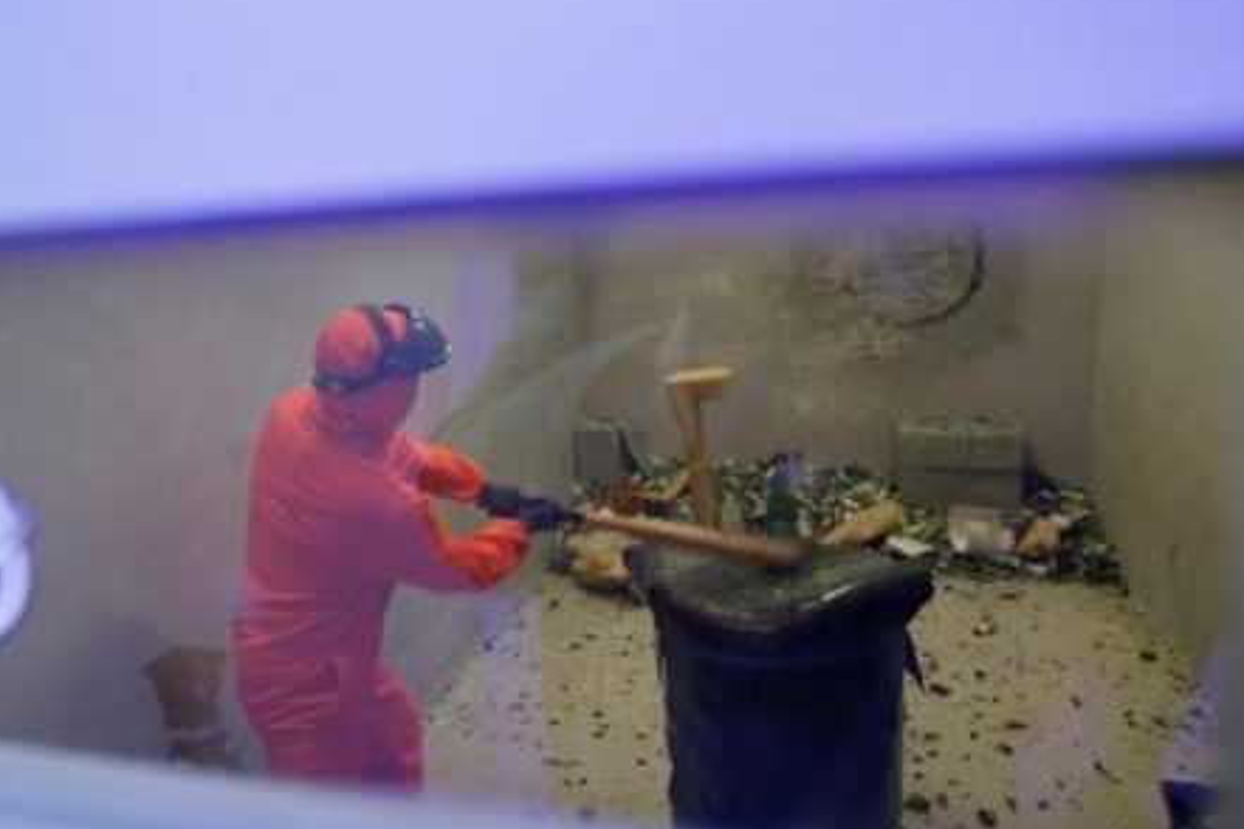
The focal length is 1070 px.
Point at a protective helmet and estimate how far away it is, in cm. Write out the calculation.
Position in the image: (376, 348)
Opposite edges: (314, 362), (441, 331)
Apparent size = √((441 - 314)² + (362 - 331)²) = 131 px
Real size ≈ 32.3 cm
Depth = focal length · real size / apparent size = 1070 · 32.3 / 131 = 263.8 cm
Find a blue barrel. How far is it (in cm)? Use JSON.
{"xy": [785, 692], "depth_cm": 247.9}
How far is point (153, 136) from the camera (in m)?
1.090
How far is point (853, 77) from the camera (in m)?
0.976
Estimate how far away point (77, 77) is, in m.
1.099
